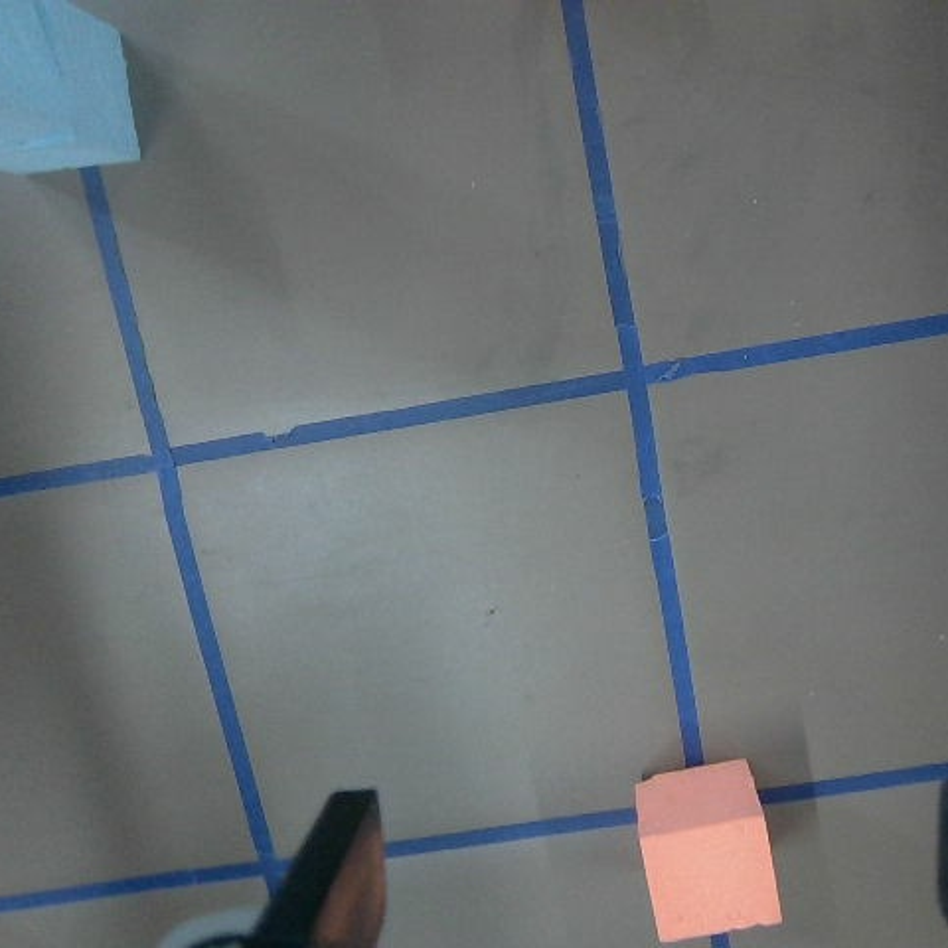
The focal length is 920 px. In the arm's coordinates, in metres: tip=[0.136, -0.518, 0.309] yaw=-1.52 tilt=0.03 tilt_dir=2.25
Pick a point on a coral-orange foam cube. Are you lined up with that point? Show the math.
Coral-orange foam cube: pixel (704, 828)
Where the gripper would land: (628, 507)
Error right in the image ≈ 0.032 m
Error up in the image ≈ -0.146 m
Image right, in the arm's axes = (cos(yaw), sin(yaw)) = (cos(-1.52), sin(-1.52)) = (0.051, -0.999)
Image up, in the arm's axes = (-sin(yaw), cos(yaw)) = (0.999, 0.051)
Move = error right × image right + error up × image up = 0.032 × (0.051, -0.999) + (-0.146) × (0.999, 0.051) = (-0.144, -0.039) m
New position = tip + move = (0.136, -0.518) + (-0.144, -0.039) = (-0.008, -0.557) m
Length of the move = √((-0.144)² + (-0.039)²) = 0.149 m
Lined up (within 0.02 m)? 0.149 ≥ 0.02, so no
